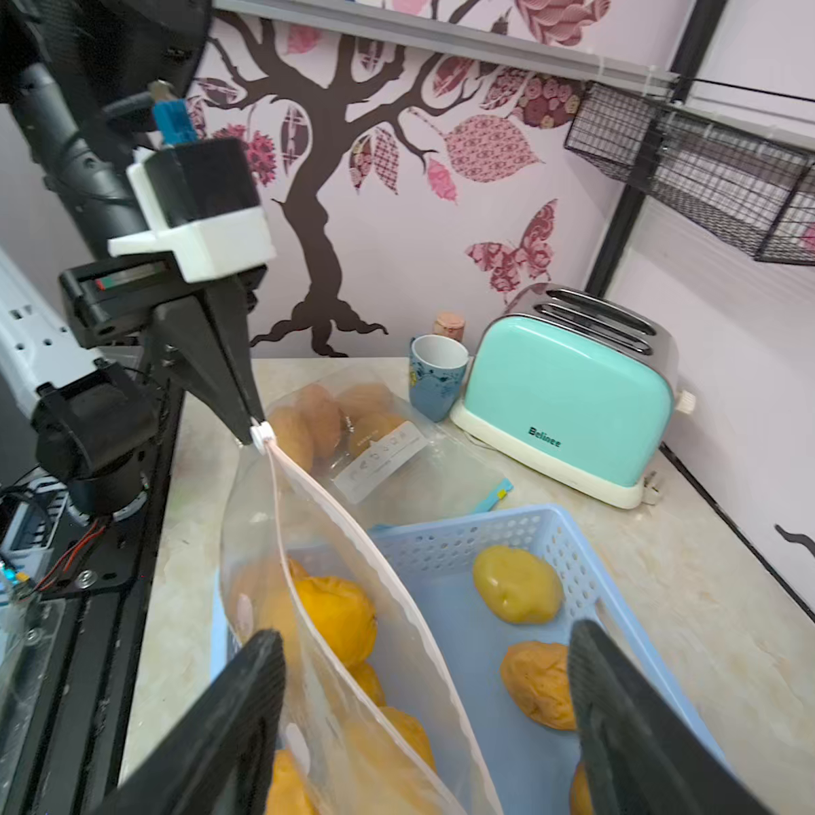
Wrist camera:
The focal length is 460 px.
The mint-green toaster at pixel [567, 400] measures 24 cm across.
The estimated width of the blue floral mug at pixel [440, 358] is 7 cm.
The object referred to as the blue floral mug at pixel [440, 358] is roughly 11 cm long.
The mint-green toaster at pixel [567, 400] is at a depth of 57 cm.
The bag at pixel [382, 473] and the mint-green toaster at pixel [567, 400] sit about 24 cm from each other.
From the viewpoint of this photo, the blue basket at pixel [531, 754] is 37 cm away.
